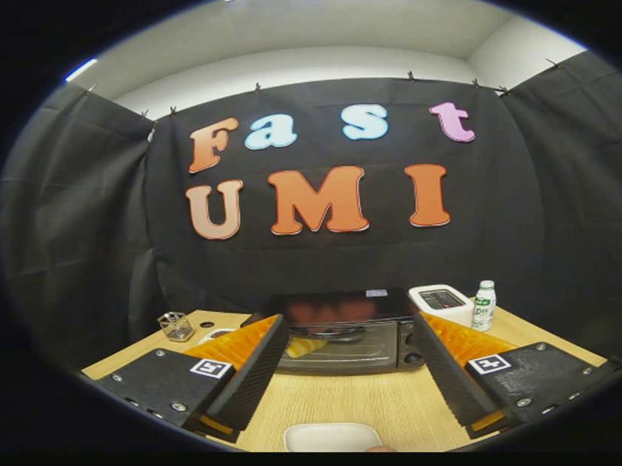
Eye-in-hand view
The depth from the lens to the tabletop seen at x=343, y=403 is 37.5 centimeters.
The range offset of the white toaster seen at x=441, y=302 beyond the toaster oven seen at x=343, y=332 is 9.2 centimeters.
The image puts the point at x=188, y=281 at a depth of 106.1 centimeters.
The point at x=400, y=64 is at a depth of 103.4 centimeters.
